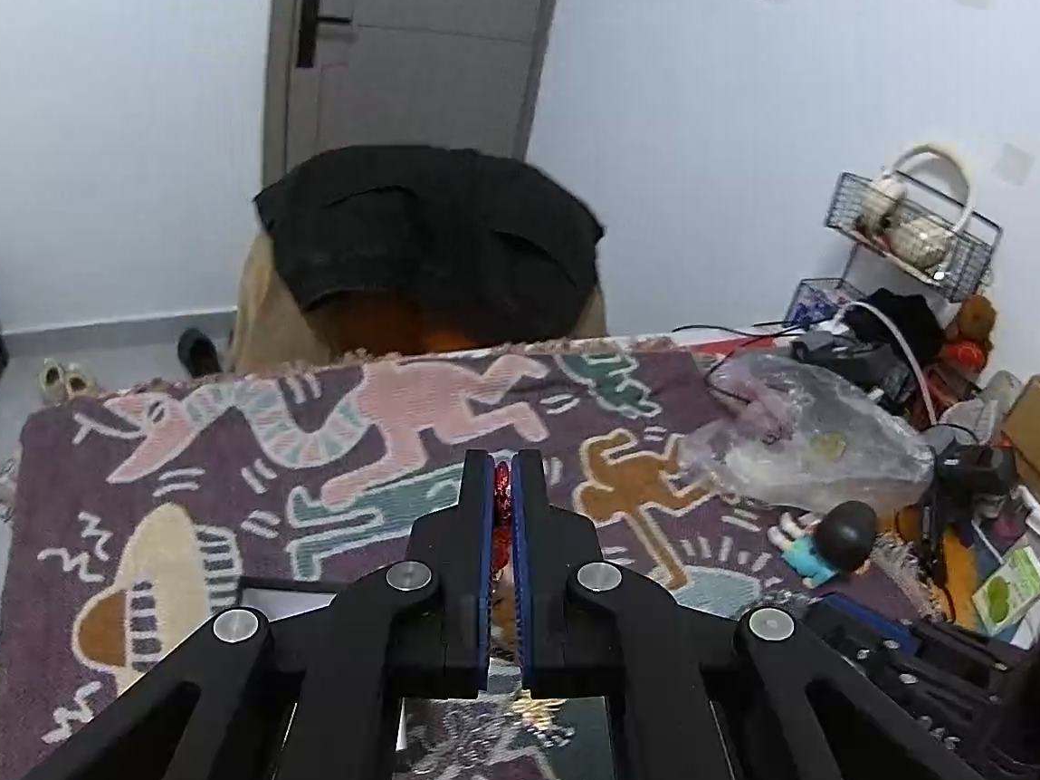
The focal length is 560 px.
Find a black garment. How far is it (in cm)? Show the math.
Pixel: (485, 241)
Edge pixels: (257, 207), (595, 266)
Span in pixels = √((595 - 257)² + (266 - 207)²) = 343 px
Physical span ≈ 48.0 cm
Depth = focal length · physical span / span in pixels = 560 · 48.0 / 343 = 78.4 cm
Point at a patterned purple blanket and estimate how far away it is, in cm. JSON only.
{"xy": [148, 498], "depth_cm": 38.9}
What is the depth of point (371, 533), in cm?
41.8
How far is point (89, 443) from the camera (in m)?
0.406
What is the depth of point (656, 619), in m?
0.063
